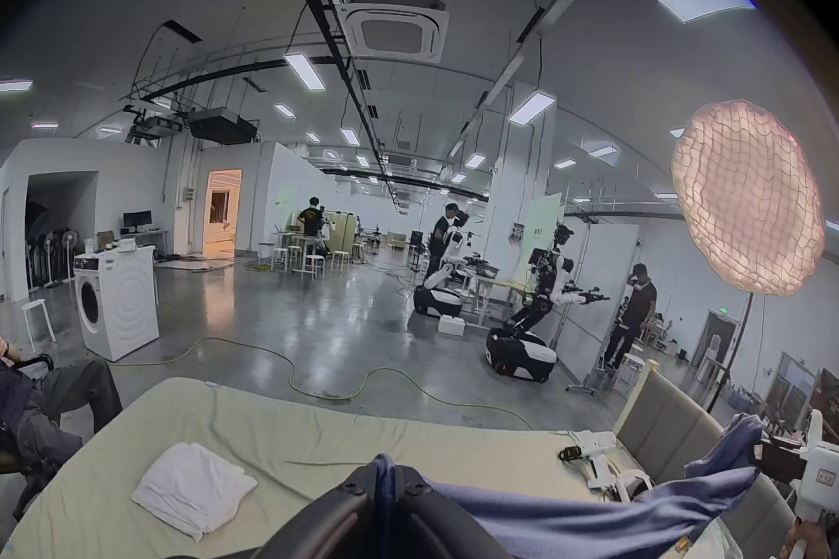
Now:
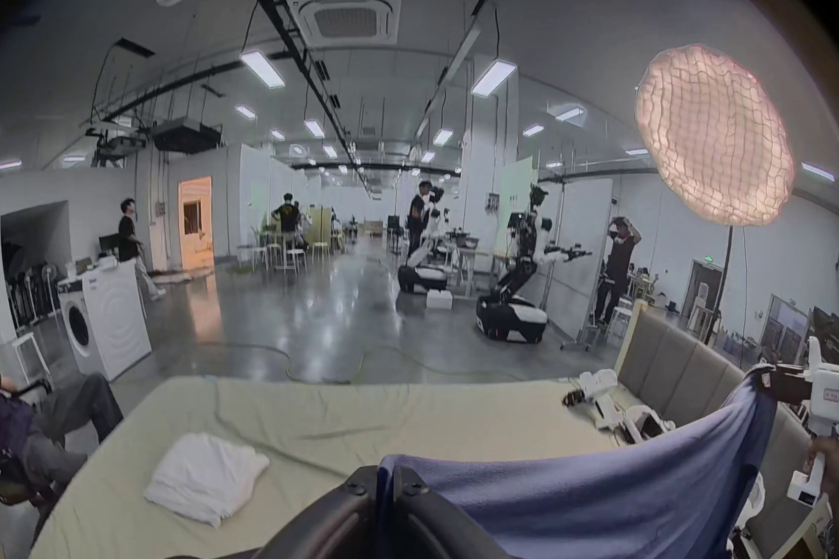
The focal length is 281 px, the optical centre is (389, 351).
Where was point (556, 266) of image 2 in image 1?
[572, 307]
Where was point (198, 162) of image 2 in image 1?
[231, 153]
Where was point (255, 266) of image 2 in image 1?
[274, 265]
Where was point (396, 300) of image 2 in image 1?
[409, 319]
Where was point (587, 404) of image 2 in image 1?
[583, 461]
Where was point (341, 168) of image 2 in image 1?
[372, 179]
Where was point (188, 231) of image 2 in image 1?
[213, 219]
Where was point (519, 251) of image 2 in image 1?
[538, 287]
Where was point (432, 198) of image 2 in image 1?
[457, 222]
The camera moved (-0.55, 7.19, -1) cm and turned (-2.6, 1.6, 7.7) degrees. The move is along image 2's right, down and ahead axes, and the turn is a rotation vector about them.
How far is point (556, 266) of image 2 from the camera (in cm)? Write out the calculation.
Match in image 1: (572, 307)
Lens distortion: too large to triangulate
Depth by eye ≈ 297.6 cm
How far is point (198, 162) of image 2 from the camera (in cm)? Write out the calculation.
Match in image 1: (231, 153)
Lens distortion: too large to triangulate
Depth by eye ≈ 461.7 cm
